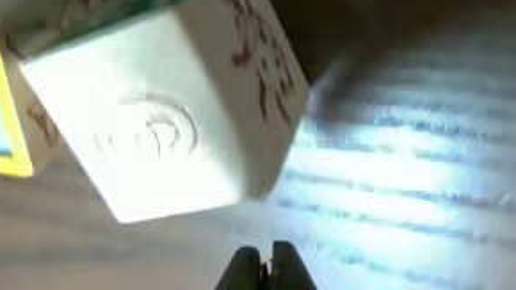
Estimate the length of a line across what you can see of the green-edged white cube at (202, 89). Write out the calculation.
True span ≈ 4.0 cm
Opposite edges: (71, 149), (293, 48)
Apparent span = √((293 − 71)² + (149 − 48)²) = 244 px
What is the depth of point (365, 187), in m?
0.11
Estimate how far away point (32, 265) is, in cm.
15.9
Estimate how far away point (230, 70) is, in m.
0.08
